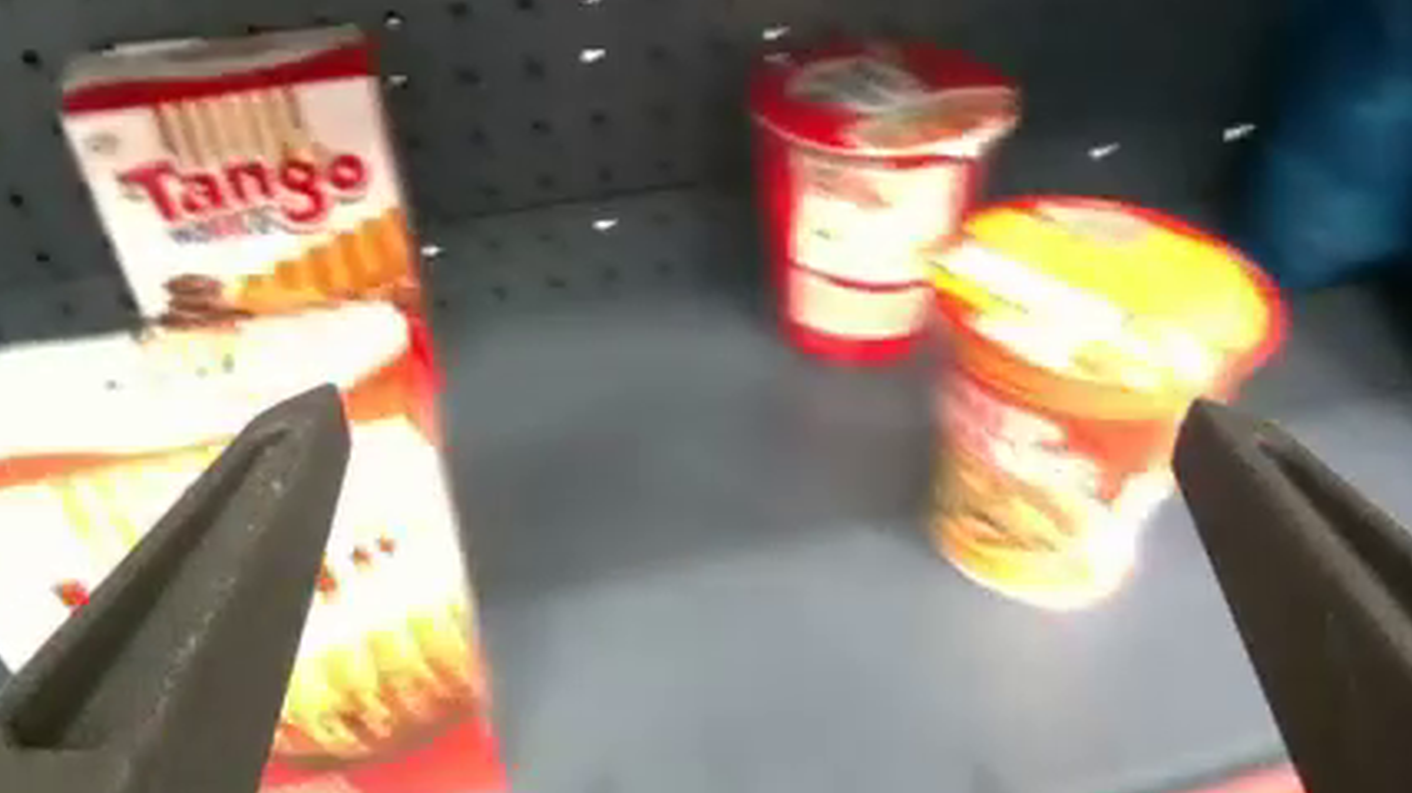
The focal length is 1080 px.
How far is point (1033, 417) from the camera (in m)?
0.32
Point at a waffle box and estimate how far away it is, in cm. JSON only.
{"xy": [223, 130], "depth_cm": 39.2}
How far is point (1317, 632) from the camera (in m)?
0.10
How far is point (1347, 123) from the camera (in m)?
0.49
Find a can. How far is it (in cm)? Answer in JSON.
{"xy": [884, 113], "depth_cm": 43.4}
